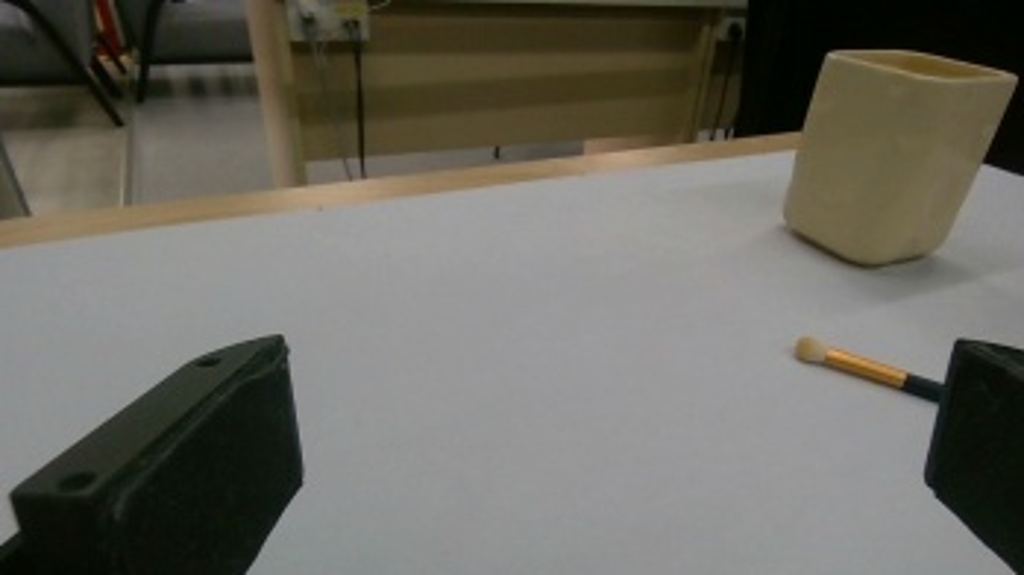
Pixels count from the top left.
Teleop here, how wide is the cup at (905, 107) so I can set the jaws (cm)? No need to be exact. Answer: It's about 10 centimetres across.
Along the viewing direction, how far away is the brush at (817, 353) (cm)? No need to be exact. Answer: It's roughly 29 centimetres from the lens.
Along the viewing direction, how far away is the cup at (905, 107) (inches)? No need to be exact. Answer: 13 inches or so.
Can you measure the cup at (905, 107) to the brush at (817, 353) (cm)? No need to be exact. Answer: The distance is about 15 centimetres.
